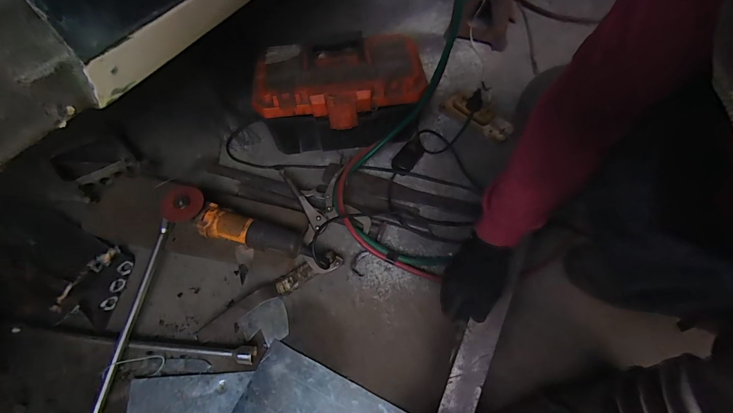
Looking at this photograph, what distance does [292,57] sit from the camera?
73.6 centimetres

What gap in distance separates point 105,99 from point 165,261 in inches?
18.07

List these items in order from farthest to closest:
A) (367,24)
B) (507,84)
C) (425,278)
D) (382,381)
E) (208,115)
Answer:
1. (367,24)
2. (507,84)
3. (208,115)
4. (425,278)
5. (382,381)

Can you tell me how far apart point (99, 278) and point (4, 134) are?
50.7 cm

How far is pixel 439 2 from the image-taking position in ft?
4.132

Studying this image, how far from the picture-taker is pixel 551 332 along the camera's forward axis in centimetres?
62.7

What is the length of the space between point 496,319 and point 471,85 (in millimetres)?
752

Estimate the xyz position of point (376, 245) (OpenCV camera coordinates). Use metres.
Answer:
(0.020, 0.083, 0.689)

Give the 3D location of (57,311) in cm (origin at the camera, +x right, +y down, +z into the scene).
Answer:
(-61.8, 21.0, 65.1)

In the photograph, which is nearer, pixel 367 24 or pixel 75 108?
pixel 75 108

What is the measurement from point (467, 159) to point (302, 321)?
21.11 inches

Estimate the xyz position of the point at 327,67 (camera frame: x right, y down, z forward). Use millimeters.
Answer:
(-89, -318, 743)

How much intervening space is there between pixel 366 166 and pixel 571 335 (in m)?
0.569

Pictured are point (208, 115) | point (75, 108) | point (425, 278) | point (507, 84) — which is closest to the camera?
point (75, 108)

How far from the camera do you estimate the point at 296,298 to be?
2.196ft

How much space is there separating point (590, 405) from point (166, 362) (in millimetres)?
718

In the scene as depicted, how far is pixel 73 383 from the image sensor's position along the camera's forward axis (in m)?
0.605

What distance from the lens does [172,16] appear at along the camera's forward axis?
0.373 m

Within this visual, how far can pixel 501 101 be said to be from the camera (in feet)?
3.189

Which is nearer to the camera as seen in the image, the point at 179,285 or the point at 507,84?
the point at 179,285

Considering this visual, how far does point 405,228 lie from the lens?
734 mm

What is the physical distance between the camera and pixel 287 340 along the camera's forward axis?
62.9 centimetres

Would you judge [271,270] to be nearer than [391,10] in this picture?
Yes
